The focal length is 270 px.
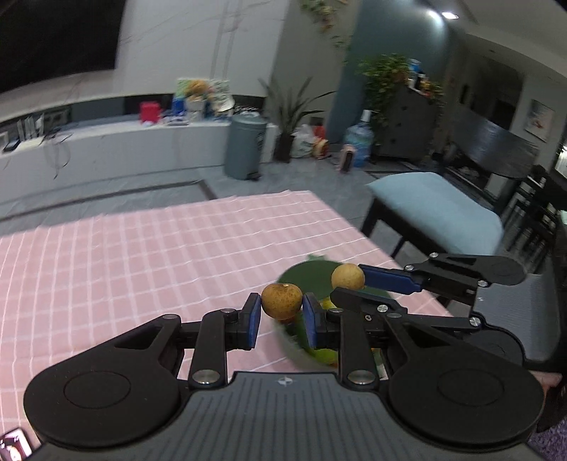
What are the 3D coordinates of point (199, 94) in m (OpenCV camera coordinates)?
(-0.566, -0.942, 1.518)

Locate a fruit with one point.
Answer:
(282,296)

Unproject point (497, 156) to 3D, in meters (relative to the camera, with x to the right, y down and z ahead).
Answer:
(0.755, -0.281, 0.678)

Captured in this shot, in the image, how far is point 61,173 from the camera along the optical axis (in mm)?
1087

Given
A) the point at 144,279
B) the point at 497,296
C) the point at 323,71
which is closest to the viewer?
the point at 497,296

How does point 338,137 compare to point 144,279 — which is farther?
point 338,137

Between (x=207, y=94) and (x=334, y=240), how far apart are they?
1.51 meters

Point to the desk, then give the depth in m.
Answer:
(142, 255), 0.406 m

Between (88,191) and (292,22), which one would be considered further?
(292,22)

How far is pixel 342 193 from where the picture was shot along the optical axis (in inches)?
71.68

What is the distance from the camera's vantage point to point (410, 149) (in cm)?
274.3

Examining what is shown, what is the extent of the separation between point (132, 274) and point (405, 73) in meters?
2.81

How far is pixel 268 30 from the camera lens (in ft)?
4.86

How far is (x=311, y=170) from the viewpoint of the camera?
6.778ft

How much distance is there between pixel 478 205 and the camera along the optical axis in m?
0.75

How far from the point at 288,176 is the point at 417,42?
93.41 inches

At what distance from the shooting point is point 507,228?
2.25 m

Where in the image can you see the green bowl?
(305, 275)

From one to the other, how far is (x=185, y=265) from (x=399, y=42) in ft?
9.88

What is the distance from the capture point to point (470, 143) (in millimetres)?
758
